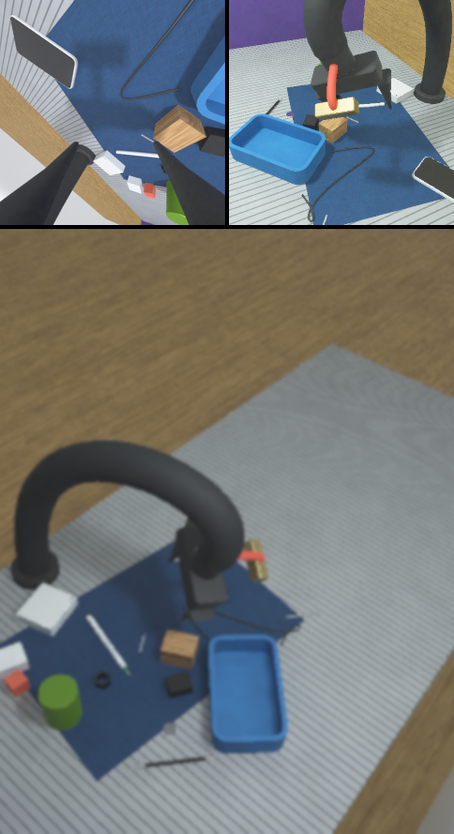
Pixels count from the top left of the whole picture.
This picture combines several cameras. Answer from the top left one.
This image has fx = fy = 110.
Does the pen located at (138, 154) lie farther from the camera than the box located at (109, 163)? No
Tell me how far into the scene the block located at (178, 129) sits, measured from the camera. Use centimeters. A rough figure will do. The block located at (178, 129) sits about 15 cm away.
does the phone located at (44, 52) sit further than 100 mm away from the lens Yes
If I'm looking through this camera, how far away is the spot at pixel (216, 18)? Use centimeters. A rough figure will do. The spot at pixel (216, 18) sits about 10 cm away.
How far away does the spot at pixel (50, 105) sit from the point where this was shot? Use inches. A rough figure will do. It's roughly 13 in from the lens.
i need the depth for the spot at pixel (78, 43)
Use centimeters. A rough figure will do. 18 cm or so.
